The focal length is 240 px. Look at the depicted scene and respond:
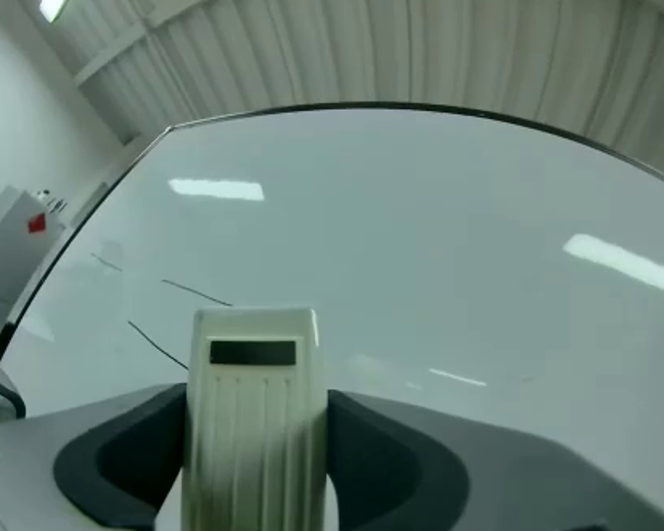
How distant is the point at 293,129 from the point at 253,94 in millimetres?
1412

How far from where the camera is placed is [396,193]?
9.04 inches

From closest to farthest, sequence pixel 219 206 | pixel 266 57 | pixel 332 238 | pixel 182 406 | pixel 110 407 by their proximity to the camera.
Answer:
pixel 110 407 → pixel 182 406 → pixel 332 238 → pixel 219 206 → pixel 266 57

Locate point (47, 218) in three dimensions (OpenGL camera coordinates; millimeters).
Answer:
(-2176, 408, -1055)

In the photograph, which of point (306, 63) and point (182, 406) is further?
point (306, 63)

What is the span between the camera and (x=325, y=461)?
0.247 feet

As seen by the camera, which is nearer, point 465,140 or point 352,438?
point 352,438

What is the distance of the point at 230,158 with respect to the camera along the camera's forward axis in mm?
319

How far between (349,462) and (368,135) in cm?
32.6

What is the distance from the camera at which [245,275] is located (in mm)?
193

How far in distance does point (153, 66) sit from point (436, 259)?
224.1 centimetres

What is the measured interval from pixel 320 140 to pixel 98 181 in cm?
276.3

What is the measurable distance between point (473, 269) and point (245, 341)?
16.7 cm

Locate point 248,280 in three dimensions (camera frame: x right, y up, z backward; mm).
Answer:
(-68, -13, -190)

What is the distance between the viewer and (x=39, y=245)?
101.0 cm

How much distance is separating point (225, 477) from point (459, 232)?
0.215 meters

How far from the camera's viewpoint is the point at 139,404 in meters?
0.053

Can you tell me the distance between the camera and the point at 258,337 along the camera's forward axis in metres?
0.081

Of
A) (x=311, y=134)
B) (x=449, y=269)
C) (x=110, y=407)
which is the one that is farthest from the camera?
(x=311, y=134)

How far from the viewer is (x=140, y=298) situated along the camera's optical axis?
189 mm

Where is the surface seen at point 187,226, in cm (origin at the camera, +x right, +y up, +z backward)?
(-16.3, 4.7, -24.2)

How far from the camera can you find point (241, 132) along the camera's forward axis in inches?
14.49
